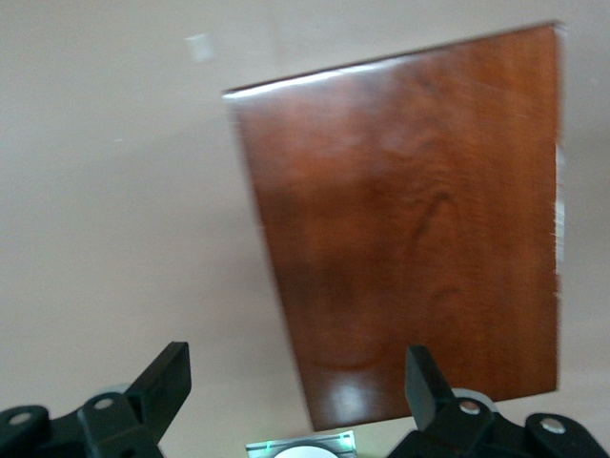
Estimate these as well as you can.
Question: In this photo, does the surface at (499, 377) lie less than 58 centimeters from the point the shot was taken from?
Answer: Yes

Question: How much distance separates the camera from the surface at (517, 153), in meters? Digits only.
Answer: 0.299

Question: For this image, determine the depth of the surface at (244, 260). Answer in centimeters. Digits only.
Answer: 54.6

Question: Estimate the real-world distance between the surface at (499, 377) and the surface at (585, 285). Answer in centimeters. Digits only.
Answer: 30.9

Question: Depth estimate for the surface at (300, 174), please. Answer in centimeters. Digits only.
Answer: 30.7

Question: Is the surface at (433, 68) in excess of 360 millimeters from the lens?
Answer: No

